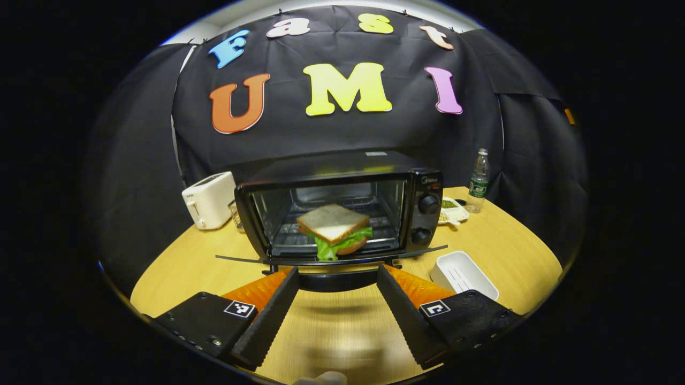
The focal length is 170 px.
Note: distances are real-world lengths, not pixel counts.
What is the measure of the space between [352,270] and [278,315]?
21.5 centimetres

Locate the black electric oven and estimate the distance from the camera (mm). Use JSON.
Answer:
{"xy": [423, 187], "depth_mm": 221}

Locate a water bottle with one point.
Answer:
(478, 174)

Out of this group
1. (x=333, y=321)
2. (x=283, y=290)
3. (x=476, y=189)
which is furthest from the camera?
(x=476, y=189)

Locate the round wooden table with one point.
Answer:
[176, 267]

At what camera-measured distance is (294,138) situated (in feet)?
1.870

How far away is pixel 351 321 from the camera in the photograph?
178mm

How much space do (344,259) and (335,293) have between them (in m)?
0.068

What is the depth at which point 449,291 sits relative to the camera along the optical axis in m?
0.081

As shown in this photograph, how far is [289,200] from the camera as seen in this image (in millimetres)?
403

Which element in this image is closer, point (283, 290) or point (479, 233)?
point (283, 290)

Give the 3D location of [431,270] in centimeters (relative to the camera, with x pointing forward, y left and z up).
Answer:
(24.6, -15.9, -14.6)

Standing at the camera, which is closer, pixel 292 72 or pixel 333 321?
pixel 333 321

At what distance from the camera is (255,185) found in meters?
0.218

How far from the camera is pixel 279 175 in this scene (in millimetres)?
252

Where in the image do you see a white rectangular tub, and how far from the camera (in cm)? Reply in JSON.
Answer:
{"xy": [463, 272], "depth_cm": 21.4}

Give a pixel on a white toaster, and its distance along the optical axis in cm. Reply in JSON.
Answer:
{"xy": [210, 199], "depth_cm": 38.7}

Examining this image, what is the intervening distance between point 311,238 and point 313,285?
6.49 inches

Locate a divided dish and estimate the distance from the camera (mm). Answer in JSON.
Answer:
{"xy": [452, 208], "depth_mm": 398}

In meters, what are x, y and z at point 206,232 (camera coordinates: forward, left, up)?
(0.395, 0.411, -0.121)

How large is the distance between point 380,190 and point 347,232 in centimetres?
17.6

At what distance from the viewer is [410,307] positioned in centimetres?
7.0

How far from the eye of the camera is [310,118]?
0.548m
